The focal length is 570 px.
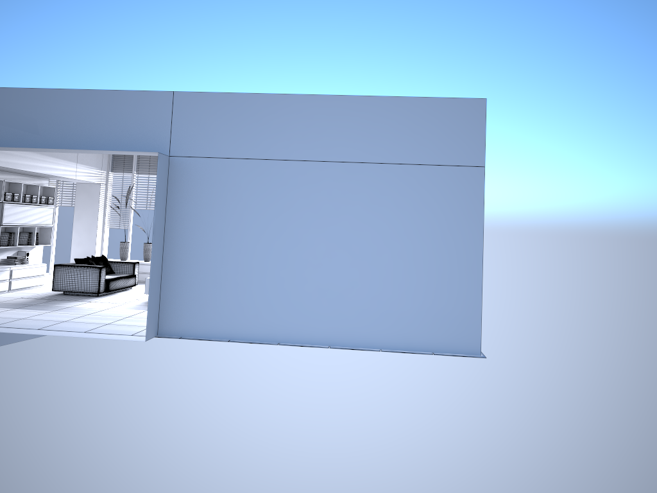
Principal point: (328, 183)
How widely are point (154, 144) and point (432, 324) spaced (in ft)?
13.4

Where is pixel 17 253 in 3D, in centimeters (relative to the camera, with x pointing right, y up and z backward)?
(-622, -140, -1130)

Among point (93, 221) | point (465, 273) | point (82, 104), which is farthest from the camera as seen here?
point (93, 221)

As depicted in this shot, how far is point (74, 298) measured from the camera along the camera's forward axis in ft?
32.3

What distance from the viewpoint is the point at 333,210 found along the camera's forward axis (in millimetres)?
6890

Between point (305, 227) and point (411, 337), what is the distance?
5.96 feet

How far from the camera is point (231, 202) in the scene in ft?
23.0

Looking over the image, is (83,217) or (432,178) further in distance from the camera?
(83,217)

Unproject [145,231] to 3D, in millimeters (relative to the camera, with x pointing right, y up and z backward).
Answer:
(-8148, -2134, -25241)

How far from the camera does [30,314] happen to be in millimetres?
8065

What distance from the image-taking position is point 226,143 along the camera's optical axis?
279 inches

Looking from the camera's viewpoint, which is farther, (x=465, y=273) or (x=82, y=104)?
(x=82, y=104)

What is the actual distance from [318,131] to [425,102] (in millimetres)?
1359

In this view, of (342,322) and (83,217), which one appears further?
(83,217)

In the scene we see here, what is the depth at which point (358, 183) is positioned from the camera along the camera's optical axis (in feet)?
22.6

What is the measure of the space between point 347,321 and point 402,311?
2.20 feet

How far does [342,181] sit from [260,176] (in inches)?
39.9

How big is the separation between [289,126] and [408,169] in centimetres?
155

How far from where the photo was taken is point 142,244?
25029mm

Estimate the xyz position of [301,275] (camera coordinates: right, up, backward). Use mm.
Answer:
(-323, -1117, -6859)

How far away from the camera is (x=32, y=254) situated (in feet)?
38.7

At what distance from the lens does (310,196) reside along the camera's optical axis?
273 inches

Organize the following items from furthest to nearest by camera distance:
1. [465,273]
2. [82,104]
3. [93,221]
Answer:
[93,221]
[82,104]
[465,273]
